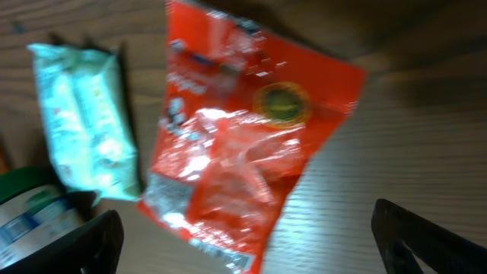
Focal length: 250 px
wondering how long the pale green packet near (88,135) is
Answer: Probably 12.4 cm.
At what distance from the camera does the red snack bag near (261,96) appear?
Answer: Maybe 13.4 cm.
